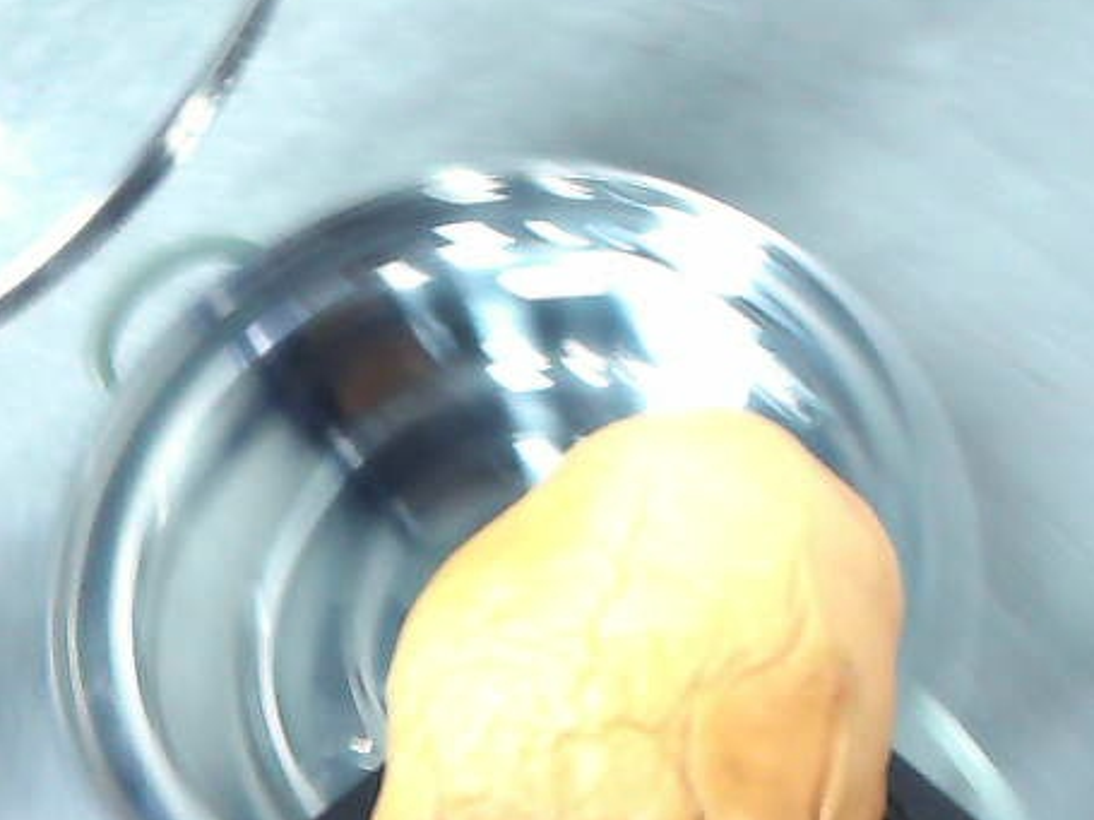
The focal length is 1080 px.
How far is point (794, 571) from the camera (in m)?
0.095
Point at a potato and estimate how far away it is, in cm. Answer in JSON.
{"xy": [633, 804], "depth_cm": 8.8}
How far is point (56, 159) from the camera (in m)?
0.497
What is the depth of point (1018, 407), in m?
0.430
